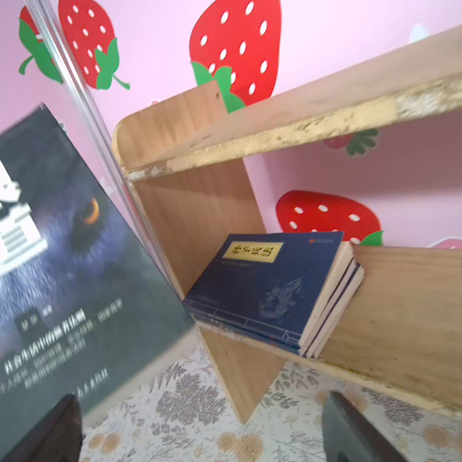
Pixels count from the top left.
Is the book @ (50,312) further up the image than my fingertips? Yes.
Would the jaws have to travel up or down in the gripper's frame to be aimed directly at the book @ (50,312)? It's down.
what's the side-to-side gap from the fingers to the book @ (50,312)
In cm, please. Estimate: 8.7cm to the left.
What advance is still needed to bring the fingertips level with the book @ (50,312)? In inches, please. Still 3.3in.
